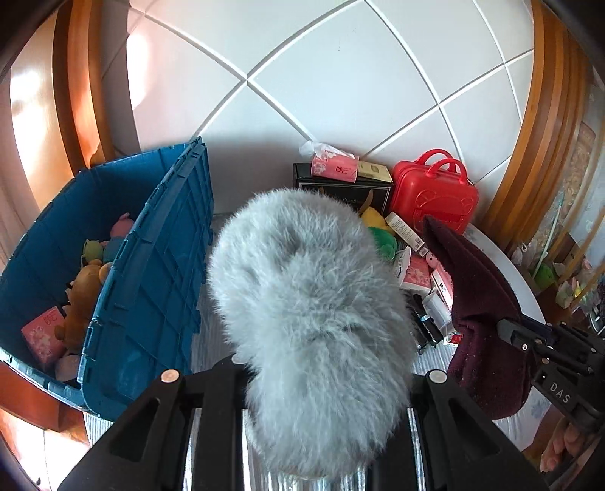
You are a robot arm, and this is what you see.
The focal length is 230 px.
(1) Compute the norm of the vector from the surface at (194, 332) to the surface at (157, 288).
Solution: approx. 150 mm
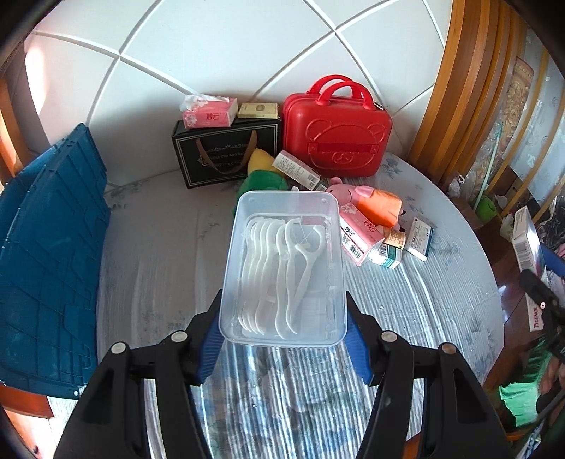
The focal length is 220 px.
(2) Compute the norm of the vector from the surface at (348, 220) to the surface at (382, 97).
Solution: approx. 569 mm
